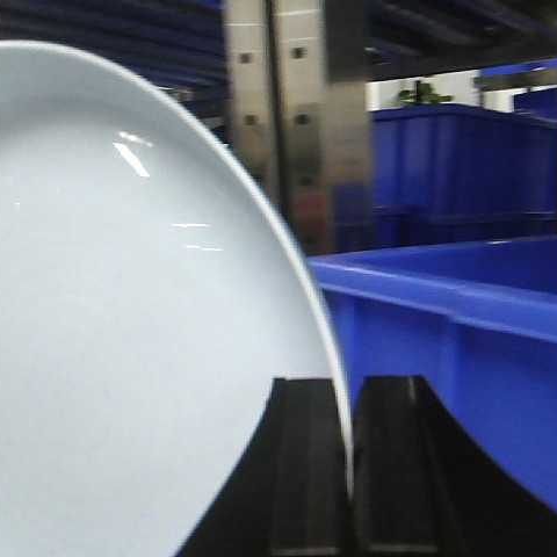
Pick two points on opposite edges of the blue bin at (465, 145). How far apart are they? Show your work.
Real span ≈ 16.1 cm
Opposite edges: (465, 106), (465, 212)
Span in the image = 212 − 106 = 106 px
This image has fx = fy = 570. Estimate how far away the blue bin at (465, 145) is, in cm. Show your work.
Distance = focal length × real span / span in the image = 570 × 16.1 / 106 = 86.6 cm
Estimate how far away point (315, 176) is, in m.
0.470
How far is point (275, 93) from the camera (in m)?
0.487
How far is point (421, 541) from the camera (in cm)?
7.2
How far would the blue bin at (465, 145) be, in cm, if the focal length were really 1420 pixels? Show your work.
Distance = focal length × real span / span in the image = 1420 × 16.1 / 106 = 215.7 cm
